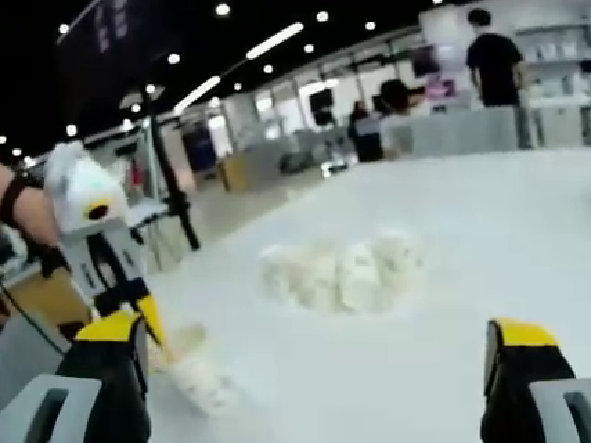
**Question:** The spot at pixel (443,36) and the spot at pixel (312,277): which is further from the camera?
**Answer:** I think the spot at pixel (443,36).

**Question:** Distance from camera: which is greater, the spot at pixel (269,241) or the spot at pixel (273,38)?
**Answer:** My answer is the spot at pixel (273,38).

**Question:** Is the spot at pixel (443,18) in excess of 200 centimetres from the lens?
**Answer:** Yes.

